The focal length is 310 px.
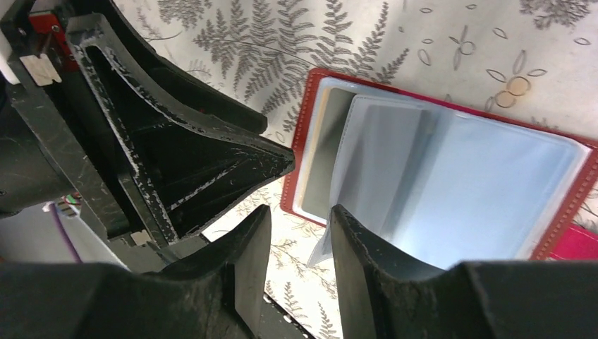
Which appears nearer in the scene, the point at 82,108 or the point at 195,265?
the point at 195,265

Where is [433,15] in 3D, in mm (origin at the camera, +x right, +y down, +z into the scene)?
(69, -83, 160)

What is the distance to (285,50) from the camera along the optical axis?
202mm

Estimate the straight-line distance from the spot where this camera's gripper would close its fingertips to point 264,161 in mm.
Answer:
37

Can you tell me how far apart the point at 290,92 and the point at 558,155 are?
15.2 cm

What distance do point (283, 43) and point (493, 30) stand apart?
12.0 centimetres

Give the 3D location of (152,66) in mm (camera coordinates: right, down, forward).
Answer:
(-77, -55, 156)

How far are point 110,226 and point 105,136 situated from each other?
4.2 centimetres

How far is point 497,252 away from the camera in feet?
0.538

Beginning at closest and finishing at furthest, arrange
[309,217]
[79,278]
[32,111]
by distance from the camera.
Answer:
[79,278]
[32,111]
[309,217]

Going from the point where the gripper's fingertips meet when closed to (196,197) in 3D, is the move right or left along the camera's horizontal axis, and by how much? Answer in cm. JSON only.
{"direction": "left", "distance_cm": 5.2}

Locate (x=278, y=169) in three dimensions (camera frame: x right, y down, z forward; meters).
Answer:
(-0.014, -0.002, 0.178)

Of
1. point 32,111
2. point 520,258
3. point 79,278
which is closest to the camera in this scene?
point 79,278

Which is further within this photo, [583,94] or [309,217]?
[309,217]

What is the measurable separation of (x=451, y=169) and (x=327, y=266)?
0.116 metres

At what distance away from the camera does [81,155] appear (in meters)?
0.112

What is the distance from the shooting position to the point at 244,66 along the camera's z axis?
0.719 feet

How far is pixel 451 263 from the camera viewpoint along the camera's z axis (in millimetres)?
178

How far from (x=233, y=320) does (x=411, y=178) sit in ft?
0.441

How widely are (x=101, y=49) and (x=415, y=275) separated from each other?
0.351ft

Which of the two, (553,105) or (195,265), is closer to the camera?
(195,265)

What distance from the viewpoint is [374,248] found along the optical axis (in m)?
0.088

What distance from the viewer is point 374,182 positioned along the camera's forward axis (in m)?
0.185

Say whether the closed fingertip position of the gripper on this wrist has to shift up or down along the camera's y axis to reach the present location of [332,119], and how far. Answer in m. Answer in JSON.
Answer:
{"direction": "up", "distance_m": 0.051}

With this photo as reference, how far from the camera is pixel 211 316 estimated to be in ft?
0.185

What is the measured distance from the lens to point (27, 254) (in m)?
0.477

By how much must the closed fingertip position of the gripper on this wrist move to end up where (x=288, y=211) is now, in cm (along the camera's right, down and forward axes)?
(-0.9, 1.0, 7.9)
